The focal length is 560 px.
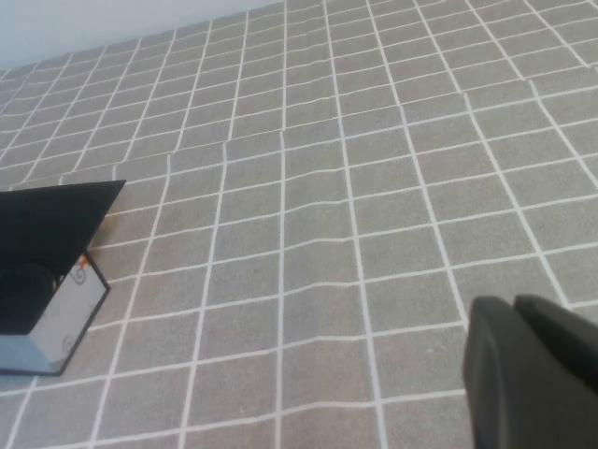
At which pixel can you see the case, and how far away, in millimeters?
(51, 272), 337 millimeters

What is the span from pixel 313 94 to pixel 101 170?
205 mm

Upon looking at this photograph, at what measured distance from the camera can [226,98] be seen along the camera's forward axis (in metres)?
0.559

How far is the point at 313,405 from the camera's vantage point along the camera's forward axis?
0.896 ft

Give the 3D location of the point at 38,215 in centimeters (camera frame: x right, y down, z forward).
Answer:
(-17.2, -1.0, 38.6)

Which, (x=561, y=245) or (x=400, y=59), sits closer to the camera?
(x=561, y=245)

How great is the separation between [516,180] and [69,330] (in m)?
0.295

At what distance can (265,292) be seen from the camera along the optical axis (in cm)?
33.9

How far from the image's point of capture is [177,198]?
43.9cm

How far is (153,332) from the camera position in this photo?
1.095ft

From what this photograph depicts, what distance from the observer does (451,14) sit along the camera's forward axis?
59.8 centimetres

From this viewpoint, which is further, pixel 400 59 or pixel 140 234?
pixel 400 59

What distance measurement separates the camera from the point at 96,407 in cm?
30.1

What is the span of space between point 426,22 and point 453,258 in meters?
0.361

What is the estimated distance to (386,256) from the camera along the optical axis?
1.116 feet

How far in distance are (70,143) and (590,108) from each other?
0.463 metres

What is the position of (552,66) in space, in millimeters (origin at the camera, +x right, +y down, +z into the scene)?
(217, -136, 472)

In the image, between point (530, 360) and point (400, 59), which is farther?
point (400, 59)
